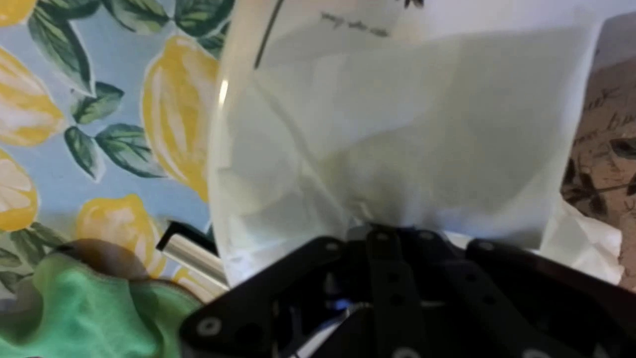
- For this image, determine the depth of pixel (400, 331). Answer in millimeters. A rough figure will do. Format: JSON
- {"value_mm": 75}
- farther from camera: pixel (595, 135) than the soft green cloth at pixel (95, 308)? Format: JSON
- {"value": false}
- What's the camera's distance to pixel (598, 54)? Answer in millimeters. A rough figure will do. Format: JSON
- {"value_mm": 141}
